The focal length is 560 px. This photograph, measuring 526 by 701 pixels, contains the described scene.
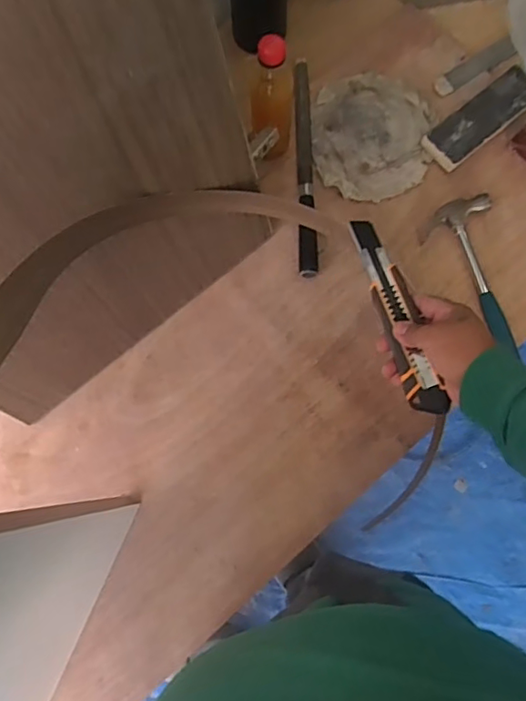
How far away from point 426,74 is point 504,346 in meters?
0.405

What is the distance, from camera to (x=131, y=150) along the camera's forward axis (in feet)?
1.662

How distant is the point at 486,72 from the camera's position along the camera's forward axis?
794 millimetres

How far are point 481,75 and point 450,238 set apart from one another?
25.2cm

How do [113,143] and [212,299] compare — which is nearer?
[113,143]

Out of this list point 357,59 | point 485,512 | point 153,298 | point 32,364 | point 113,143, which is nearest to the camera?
point 113,143

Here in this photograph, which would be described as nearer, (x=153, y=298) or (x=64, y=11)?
(x=64, y=11)

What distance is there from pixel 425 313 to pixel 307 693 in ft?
1.336

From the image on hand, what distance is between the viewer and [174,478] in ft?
2.232

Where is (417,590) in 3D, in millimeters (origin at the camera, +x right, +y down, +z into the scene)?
(131, 204, 474)

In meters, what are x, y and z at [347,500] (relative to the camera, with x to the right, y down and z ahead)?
(0.101, 0.180, 0.669)

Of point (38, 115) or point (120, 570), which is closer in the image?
point (38, 115)

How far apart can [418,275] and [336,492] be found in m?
0.298

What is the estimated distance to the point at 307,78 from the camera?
80.0cm

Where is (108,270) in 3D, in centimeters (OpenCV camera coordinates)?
(-16.5, -8.5, 59.6)

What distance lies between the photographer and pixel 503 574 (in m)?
1.191

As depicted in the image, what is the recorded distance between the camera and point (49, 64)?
414 mm

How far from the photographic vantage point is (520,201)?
741 millimetres

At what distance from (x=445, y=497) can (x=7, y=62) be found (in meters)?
1.158

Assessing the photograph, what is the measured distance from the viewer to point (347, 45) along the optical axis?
0.811m

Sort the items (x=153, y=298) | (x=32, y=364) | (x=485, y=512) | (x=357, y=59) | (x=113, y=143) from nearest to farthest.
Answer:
(x=113, y=143) → (x=32, y=364) → (x=153, y=298) → (x=357, y=59) → (x=485, y=512)

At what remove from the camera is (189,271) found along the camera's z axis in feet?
2.234

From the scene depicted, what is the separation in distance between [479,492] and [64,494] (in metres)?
0.912
